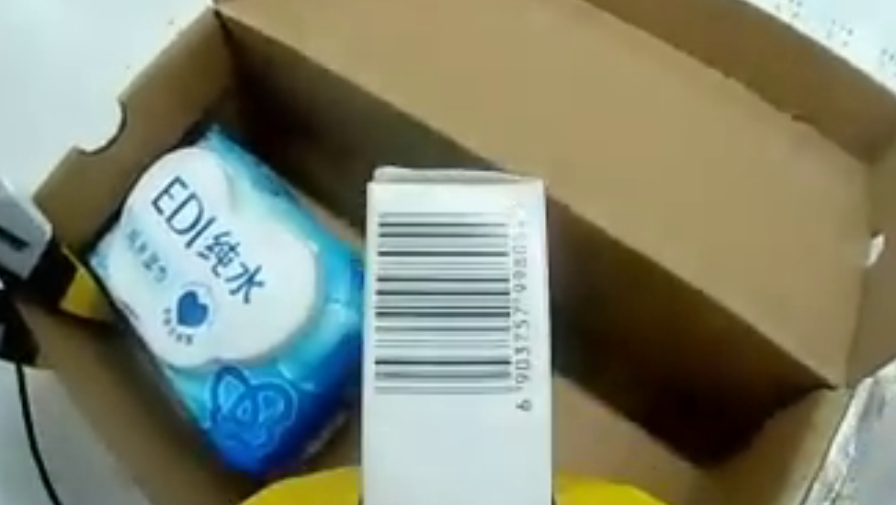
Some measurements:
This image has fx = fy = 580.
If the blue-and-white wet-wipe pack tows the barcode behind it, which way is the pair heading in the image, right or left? left
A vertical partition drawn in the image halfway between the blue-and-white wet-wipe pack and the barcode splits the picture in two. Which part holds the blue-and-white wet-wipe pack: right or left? left
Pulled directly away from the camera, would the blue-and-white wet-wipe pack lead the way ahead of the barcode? yes
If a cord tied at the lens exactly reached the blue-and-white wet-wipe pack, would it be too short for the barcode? no
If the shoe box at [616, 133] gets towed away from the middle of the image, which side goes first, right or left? right
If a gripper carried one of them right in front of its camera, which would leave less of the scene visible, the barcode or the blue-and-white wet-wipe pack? the blue-and-white wet-wipe pack
